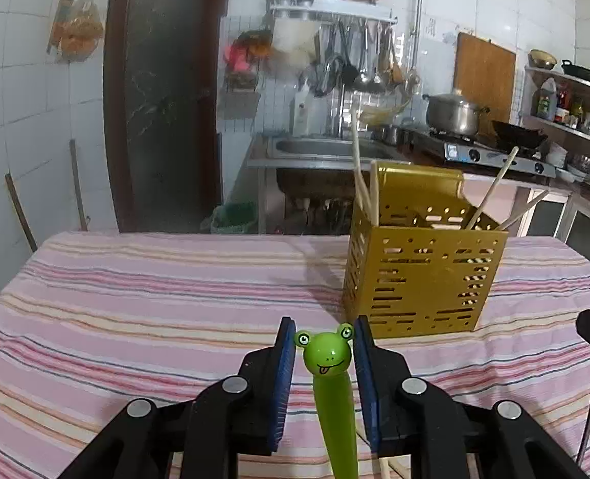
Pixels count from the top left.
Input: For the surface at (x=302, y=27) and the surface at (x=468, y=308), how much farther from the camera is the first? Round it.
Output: ~84 centimetres
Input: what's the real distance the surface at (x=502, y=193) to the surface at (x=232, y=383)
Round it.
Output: ~144 centimetres
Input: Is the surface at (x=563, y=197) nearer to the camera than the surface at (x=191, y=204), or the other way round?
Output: the surface at (x=563, y=197)
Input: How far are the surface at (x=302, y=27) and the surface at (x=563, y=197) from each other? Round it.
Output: ~147 centimetres
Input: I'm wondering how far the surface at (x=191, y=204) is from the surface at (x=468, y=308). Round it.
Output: ~157 centimetres
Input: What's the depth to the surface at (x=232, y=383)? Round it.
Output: ~7 centimetres
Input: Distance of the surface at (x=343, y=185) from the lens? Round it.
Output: ~112 centimetres
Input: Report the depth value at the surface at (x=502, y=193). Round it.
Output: ~116 centimetres
